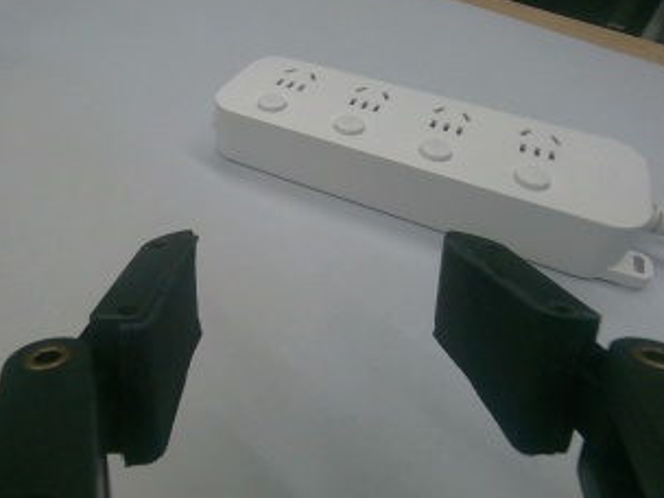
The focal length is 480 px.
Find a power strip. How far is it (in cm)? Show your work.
Pixel: (464, 167)
Edge pixels: (216, 107), (646, 222)
Size in pixels = √((646 - 216)² + (222 - 107)²) = 445 px
True size ≈ 19.1 cm
Distance = focal length · true size / size in pixels = 480 · 19.1 / 445 = 20.6 cm
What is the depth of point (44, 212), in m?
0.226
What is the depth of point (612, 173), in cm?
20.6
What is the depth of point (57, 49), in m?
0.345
